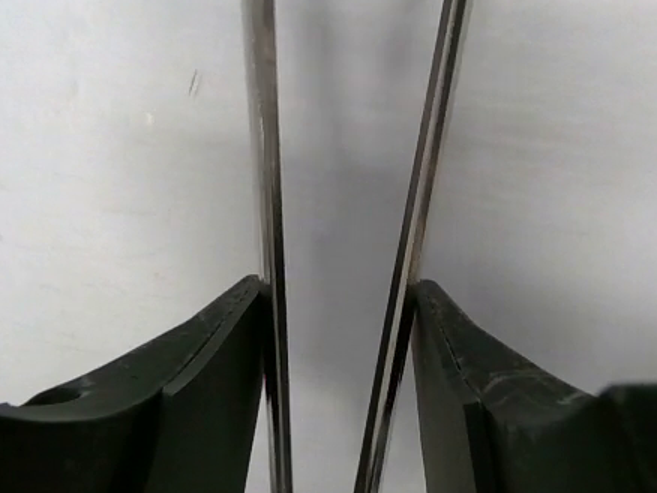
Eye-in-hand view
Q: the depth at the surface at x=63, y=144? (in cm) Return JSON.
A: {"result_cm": 19.3}
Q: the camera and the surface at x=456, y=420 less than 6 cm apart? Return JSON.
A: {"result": false}
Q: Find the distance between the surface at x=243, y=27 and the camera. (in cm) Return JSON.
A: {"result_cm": 16.5}
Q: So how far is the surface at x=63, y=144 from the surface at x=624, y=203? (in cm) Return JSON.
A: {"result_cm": 17.7}
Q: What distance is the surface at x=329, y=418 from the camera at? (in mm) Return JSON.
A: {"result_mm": 233}
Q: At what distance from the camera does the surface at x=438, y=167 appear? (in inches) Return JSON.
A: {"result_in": 6.9}
